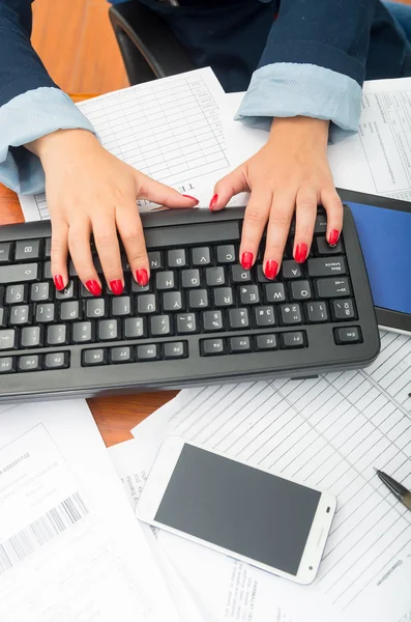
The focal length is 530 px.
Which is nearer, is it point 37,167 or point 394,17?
point 37,167

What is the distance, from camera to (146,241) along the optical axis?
1.61ft

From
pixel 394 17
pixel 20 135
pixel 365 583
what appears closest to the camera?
pixel 365 583

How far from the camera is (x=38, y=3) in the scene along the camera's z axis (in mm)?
1259

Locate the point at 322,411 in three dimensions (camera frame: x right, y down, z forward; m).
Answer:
(0.10, 0.09, 0.47)

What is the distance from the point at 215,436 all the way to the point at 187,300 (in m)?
0.12

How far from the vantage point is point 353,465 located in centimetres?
45

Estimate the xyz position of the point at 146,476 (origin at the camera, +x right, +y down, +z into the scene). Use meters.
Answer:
(-0.05, 0.14, 0.45)

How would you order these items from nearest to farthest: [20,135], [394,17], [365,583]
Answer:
[365,583] < [20,135] < [394,17]

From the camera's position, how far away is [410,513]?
435 millimetres

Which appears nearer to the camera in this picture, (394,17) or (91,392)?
(91,392)

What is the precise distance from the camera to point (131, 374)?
17.6 inches

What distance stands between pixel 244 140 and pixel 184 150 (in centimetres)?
7

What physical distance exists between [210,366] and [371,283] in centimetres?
18

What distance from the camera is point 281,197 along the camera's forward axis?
51 centimetres

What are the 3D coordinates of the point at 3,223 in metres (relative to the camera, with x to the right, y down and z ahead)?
(-0.21, -0.09, 0.55)

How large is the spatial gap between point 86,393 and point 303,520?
209 millimetres

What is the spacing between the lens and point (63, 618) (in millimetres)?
409

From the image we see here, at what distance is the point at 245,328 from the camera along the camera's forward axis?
46cm

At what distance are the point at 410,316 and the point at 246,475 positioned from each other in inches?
8.2

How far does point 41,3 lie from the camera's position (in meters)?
1.26

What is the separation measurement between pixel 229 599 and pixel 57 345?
250 millimetres
